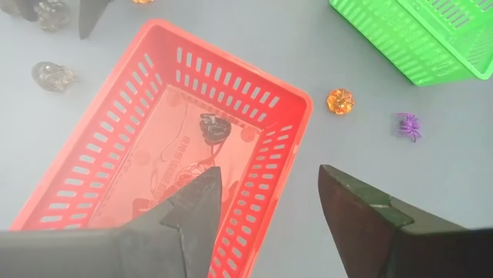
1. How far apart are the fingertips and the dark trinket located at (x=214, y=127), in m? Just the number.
0.091
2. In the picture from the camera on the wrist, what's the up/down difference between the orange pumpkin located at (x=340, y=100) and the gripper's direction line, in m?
0.008 up
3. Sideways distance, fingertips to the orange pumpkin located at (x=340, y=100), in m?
0.074 right
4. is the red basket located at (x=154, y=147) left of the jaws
yes
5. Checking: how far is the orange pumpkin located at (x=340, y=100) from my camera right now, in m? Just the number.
0.222
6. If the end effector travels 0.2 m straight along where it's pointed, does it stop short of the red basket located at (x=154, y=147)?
no
